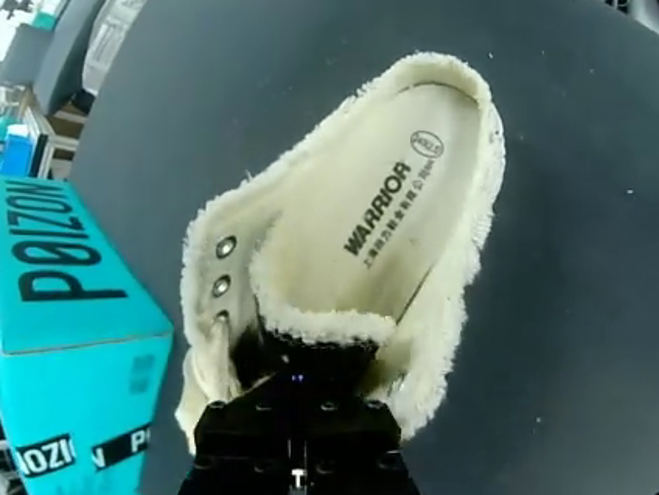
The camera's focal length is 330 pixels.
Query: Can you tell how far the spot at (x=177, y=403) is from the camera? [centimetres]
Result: 25.3 centimetres
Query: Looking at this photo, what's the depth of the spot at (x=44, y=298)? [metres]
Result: 0.181 metres
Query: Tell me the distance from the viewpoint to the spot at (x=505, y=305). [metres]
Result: 0.149 metres
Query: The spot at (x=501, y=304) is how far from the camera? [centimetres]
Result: 15.0 centimetres
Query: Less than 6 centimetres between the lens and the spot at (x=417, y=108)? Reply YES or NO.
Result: NO
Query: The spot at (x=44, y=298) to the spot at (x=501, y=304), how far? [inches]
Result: 12.2 inches
